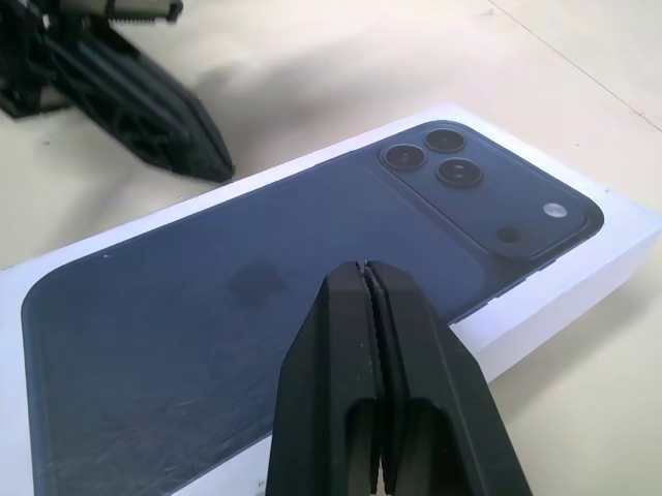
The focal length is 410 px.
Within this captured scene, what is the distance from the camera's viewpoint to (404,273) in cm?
8.7

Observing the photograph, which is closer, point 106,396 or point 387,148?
point 106,396

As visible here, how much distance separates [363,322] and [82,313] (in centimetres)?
7.8

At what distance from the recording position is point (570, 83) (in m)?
0.23

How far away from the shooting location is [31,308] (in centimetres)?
10.6

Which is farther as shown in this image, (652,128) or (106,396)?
(652,128)

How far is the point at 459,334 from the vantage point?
9.7 centimetres

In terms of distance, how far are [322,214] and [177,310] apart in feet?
0.17

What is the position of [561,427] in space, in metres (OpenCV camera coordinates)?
(0.072, 0.055, 0.123)

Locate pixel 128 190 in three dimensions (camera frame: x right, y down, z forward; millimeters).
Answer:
(-80, -23, 166)

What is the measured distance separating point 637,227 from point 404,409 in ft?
0.34

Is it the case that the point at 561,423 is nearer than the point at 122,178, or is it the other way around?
the point at 561,423

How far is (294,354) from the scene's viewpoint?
6.9 centimetres

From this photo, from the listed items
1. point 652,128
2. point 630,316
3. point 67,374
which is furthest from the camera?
point 652,128

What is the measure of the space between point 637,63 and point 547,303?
225 millimetres

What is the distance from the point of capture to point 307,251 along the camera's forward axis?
0.12 metres

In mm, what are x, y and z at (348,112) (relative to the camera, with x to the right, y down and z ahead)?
(12, -70, 210)

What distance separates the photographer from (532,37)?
0.26m

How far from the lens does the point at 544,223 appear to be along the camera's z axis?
12.2cm

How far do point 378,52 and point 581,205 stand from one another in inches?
6.39

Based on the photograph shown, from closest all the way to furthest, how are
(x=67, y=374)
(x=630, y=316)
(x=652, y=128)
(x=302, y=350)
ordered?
(x=302, y=350) → (x=67, y=374) → (x=630, y=316) → (x=652, y=128)

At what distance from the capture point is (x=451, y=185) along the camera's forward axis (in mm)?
137
